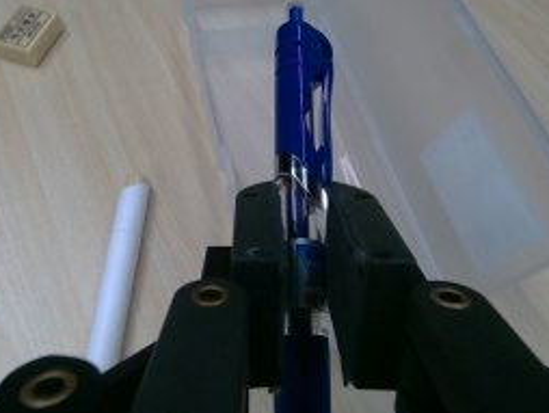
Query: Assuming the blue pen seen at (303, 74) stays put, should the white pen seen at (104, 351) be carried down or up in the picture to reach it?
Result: Up.
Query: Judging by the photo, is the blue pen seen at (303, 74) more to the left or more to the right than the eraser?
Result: Right.
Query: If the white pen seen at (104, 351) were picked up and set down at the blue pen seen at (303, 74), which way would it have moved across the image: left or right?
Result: Right.
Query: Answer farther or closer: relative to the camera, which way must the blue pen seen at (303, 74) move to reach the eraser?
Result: Farther.
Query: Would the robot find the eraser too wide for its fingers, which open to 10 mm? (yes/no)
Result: Yes.
